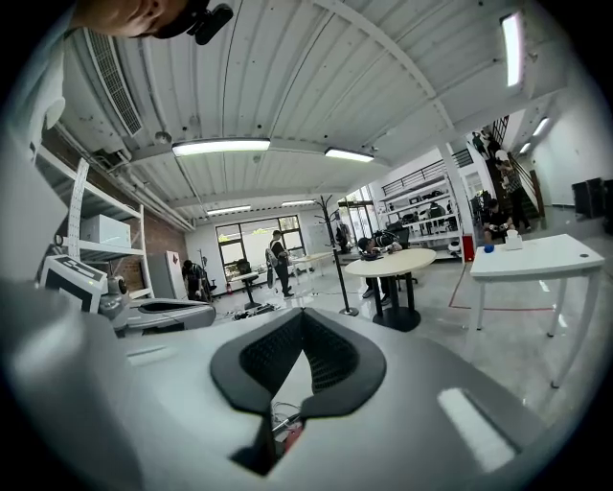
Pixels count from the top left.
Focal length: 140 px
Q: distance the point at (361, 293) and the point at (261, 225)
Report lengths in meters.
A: approx. 3.913 meters
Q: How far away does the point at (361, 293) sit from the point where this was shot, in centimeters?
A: approx. 233.4 centimeters
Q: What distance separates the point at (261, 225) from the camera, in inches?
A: approx. 195.9 inches
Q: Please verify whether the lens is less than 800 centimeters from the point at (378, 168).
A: yes
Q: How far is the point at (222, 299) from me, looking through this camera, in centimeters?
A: approx. 385.5 centimeters
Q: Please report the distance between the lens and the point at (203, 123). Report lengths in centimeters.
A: approx. 124.6 centimeters
